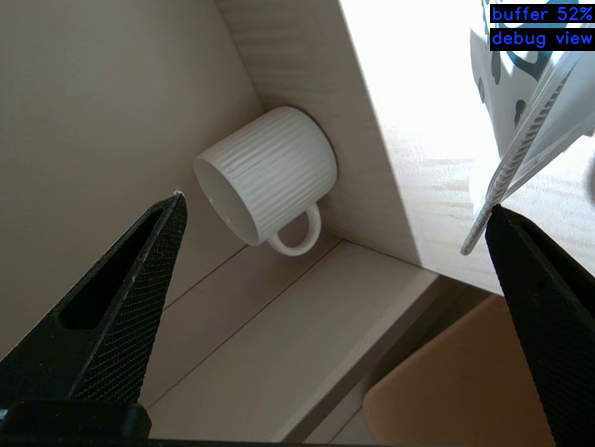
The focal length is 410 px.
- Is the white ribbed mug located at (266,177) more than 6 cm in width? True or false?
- True
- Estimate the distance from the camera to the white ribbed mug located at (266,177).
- 32.0 cm
